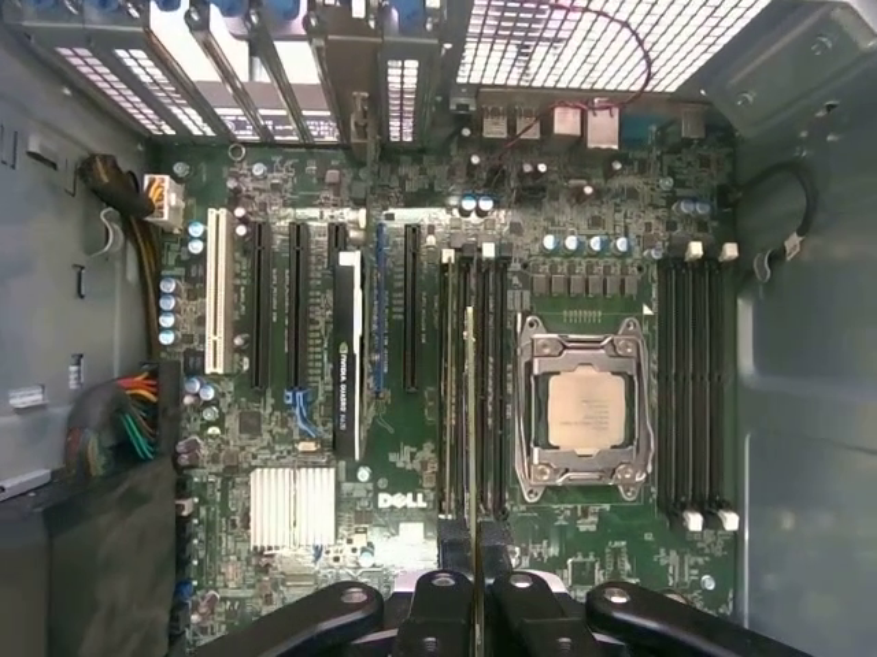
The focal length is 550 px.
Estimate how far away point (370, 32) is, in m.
0.190
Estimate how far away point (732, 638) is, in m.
0.091
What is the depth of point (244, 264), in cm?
29.3
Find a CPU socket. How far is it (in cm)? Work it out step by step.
Pixel: (583, 427)
Opposite edges: (584, 336), (584, 485)
Size in the image = 485 - 336 = 149 px
Actual size ≈ 8.2 cm
Depth = focal length · actual size / size in the image = 550 · 8.2 / 149 = 30.3 cm
